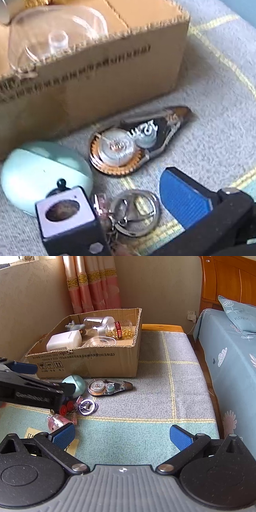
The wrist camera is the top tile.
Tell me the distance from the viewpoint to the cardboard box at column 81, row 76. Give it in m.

The depth is 0.192 meters.

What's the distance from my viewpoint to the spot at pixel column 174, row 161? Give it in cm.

I'd say 22.9 centimeters.

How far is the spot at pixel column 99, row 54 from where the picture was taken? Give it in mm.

It's 186 millimeters away.

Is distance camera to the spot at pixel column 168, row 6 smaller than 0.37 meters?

Yep.

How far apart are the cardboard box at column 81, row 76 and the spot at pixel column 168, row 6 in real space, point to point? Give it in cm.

Just about 8.1 centimeters.

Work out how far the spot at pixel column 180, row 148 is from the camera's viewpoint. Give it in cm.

Somewhere near 23.6 centimeters.

